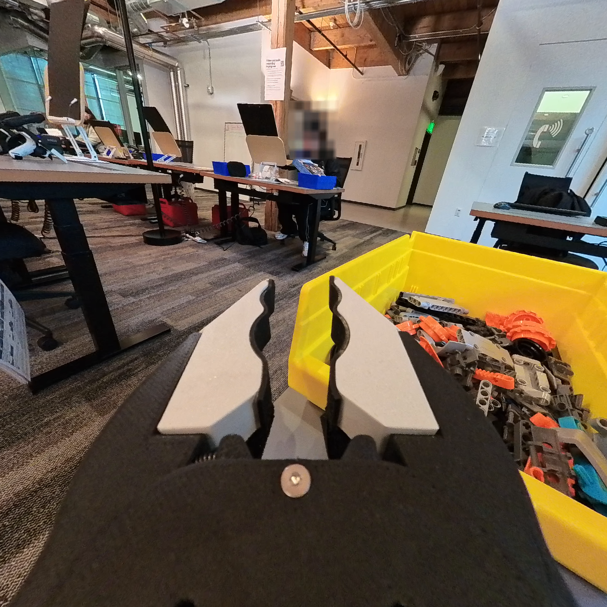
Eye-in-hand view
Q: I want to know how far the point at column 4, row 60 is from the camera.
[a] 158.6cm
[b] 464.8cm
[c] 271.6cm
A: [b]
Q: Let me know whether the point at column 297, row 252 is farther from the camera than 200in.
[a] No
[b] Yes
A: [a]
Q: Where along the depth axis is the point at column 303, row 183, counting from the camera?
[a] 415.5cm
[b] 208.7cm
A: [b]
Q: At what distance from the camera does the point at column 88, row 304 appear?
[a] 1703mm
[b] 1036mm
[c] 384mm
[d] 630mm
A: [b]
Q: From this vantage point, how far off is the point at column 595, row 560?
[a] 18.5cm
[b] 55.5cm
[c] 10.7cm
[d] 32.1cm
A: [c]
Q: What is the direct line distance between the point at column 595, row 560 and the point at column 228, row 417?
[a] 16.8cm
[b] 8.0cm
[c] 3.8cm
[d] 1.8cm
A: [a]
